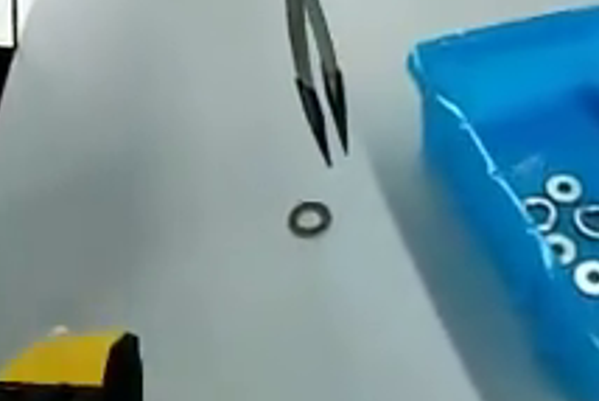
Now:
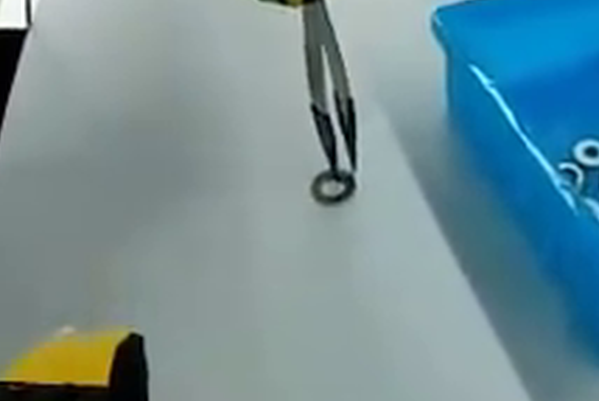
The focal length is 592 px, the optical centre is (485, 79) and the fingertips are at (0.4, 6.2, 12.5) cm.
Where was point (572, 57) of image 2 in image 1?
[549, 92]
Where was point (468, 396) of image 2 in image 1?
out of view
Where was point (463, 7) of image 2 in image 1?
[442, 43]
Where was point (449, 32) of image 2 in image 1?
[426, 70]
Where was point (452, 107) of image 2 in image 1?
[427, 143]
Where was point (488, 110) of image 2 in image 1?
[463, 146]
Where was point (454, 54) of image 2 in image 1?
[430, 92]
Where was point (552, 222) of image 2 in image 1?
[523, 259]
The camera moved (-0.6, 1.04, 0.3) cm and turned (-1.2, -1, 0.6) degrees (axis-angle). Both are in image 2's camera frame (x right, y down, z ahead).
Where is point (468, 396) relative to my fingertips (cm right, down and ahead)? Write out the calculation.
Same point in image 1: out of view, so can't triangulate
Depth by eye ~ 17.8 cm
Right of the camera ~ -0.5 cm
Down from the camera ~ 10.6 cm
From the fingertips = (right, down, depth) - fingertips = (-0.5, 10.6, 17.8) - (0.4, 6.2, 12.5) = (-0.9, 4.4, 5.3) cm
If I closed now, would that point be between the fingertips? no
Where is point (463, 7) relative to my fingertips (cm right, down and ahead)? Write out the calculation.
Same point in image 1: (442, 43)
Lens distortion: small
Without the rotation = (442, 43) rotated by (1.2, 1, -0.6) degrees = (452, 31)
Disparity in y = 31 - 7 = 24 px
Pixels from centre = 31 - 79 = -48 px
Depth = (focal length * move down - pixels from centre * move ahead) / disparity = (592 * 1.04 - (-48) * 0.3) / 24 = (615.68 - (-14.4)) / 24 = 630.08 / 24 = 26.3 cm
Right of the camera = (x - centre x) * depth / focal length = (463 - 485) * 26.3 / 592 = -1.0 cm
Down from the camera = (y - centre y) * depth / focal length = (7 - 79) * 26.3 / 592 = -3.2 cm
From the fingertips = (right, down, depth) - fingertips = (-1.0, -3.2, 26.3) - (0.4, 6.2, 12.5) = (-1.4, -9.4, 13.8) cm
If I closed now, would that point be between the fingertips? no
